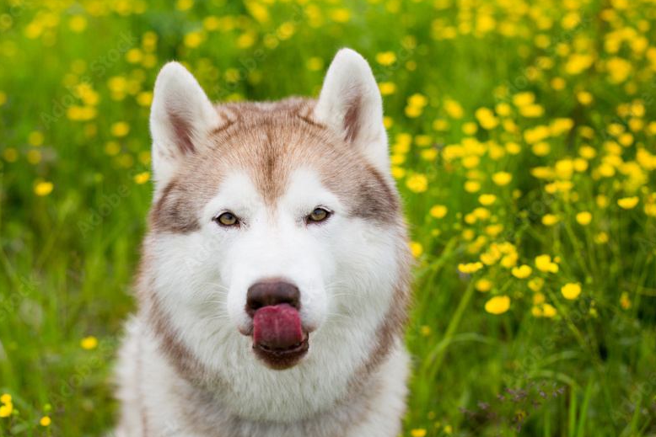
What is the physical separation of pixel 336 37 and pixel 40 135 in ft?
8.71

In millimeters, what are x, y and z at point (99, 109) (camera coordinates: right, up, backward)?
(-1948, 936, -4994)

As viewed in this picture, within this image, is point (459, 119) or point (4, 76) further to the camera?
point (4, 76)

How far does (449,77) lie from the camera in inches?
197

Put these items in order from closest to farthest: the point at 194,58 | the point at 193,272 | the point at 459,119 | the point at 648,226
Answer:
the point at 193,272
the point at 648,226
the point at 459,119
the point at 194,58

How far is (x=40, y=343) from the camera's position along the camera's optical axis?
3371mm

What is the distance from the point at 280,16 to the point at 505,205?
3.05 meters

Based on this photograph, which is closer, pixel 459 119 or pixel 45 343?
pixel 45 343

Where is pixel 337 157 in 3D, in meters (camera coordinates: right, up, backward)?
(0.04, 0.24, -2.34)

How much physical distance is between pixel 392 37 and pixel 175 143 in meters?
3.33

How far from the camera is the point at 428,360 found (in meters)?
3.08

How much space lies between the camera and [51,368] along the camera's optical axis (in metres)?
3.30

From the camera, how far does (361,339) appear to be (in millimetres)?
2344

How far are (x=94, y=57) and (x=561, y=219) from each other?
4.41m

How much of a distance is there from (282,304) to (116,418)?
2095 mm

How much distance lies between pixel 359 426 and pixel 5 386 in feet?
6.71

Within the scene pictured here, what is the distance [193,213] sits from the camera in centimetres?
224

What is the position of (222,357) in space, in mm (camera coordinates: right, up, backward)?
(-411, -540, -2279)

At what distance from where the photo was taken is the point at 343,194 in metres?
2.24

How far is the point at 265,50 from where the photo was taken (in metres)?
5.35

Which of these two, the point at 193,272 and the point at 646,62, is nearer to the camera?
the point at 193,272

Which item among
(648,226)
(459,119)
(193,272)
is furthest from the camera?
(459,119)

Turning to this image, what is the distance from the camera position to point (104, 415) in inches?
135
